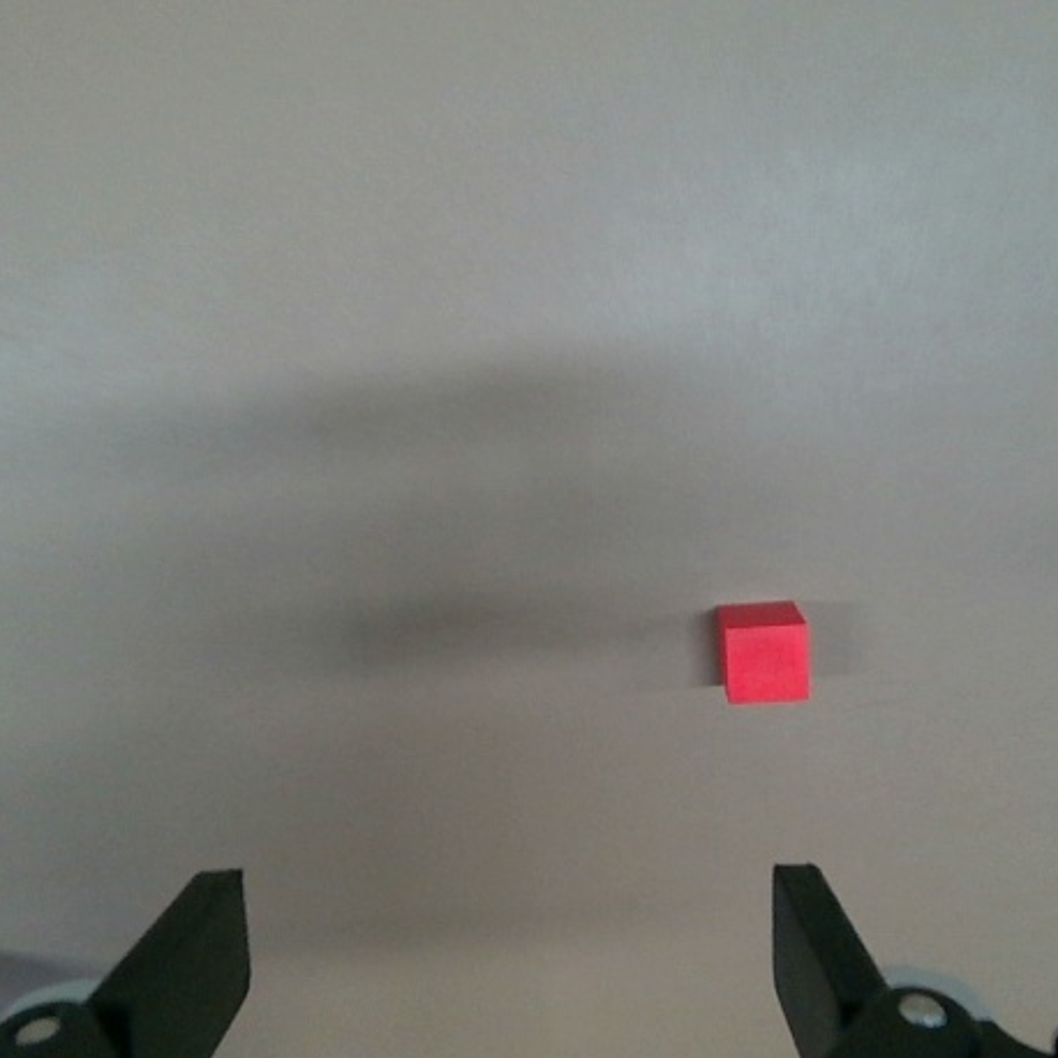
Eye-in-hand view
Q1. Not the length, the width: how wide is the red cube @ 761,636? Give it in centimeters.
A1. 3.7 centimetres

